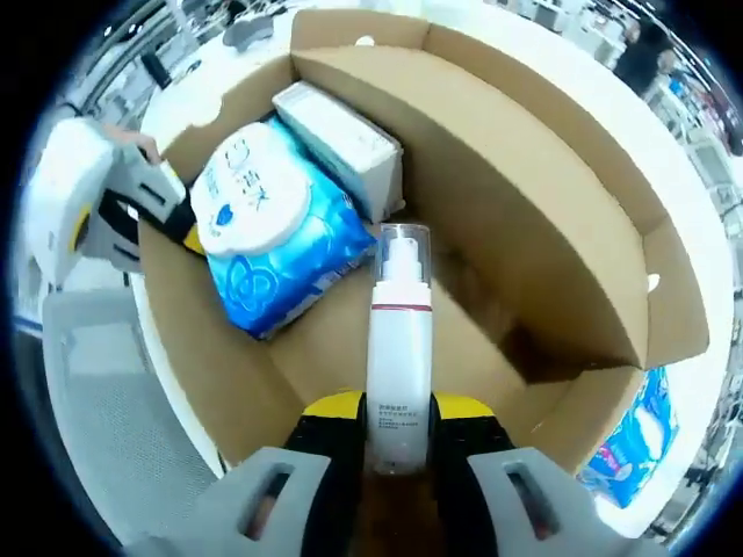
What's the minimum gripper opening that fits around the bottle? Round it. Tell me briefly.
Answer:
Maybe 3 cm.
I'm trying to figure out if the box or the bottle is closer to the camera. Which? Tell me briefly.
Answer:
The box, I think.
